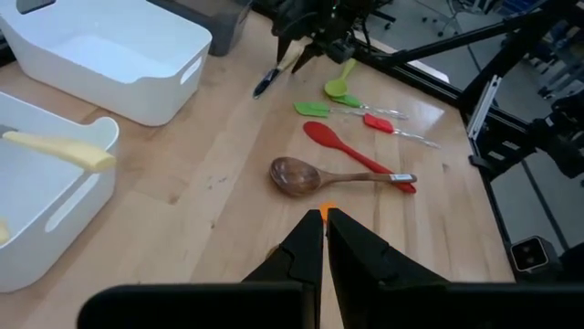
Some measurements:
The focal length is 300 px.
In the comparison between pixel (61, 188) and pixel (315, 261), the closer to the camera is pixel (315, 261).
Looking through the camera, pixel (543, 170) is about 2523 mm away.
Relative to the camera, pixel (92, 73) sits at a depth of 312 mm.
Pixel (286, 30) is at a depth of 459 mm.
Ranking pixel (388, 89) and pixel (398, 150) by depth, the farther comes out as pixel (388, 89).
